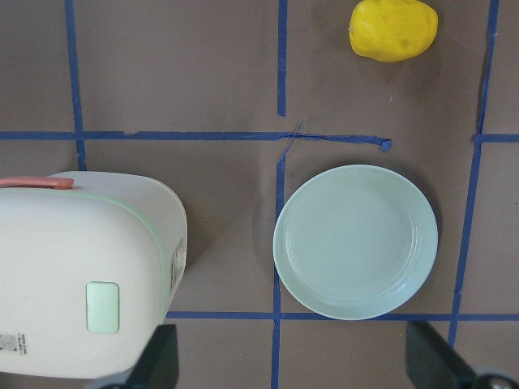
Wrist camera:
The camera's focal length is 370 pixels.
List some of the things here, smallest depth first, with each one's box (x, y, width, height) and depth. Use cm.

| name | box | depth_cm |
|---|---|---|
| white plastic appliance | [0, 172, 187, 206] | 29.2 |
| yellow bell pepper | [349, 0, 89, 62] | 37.4 |
| light green plate | [273, 165, 165, 155] | 47.1 |

